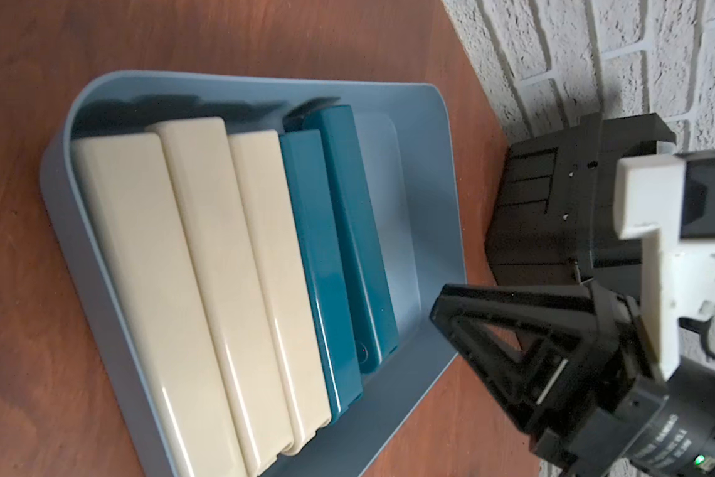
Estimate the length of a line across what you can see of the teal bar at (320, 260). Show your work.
Actual size ≈ 13.4 cm
Edge pixels: (299, 131), (345, 409)
Apparent size = sqrt((345 - 299)^2 + (409 - 131)^2) = 282 px
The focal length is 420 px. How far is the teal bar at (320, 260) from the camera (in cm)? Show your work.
Distance = focal length * actual size / apparent size = 420 * 13.4 / 282 = 20.0 cm
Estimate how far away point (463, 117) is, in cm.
45.3
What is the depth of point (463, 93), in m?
0.452
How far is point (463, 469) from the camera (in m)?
0.463
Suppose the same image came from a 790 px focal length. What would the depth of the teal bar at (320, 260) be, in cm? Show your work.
Distance = focal length * actual size / apparent size = 790 * 13.4 / 282 = 37.5 cm
